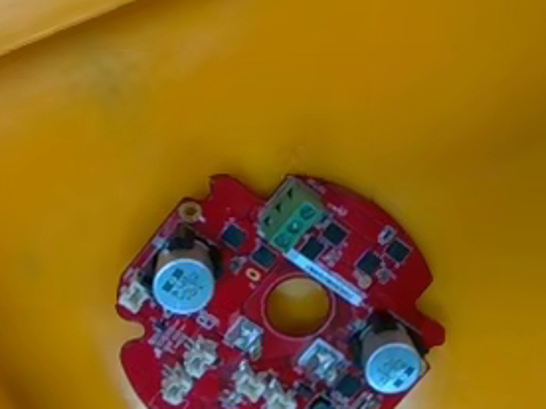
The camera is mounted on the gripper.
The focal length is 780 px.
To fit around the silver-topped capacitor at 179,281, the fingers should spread 1.7 cm.
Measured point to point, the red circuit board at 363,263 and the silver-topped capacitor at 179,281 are 5.3 cm apart.
